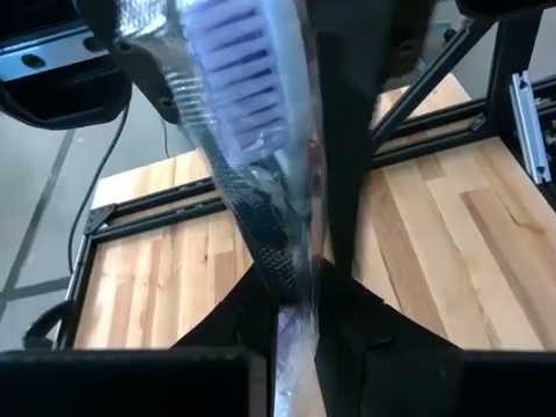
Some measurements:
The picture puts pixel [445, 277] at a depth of 49 centimeters.
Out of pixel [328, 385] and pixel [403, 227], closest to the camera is pixel [328, 385].
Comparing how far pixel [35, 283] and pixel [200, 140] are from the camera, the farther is pixel [35, 283].
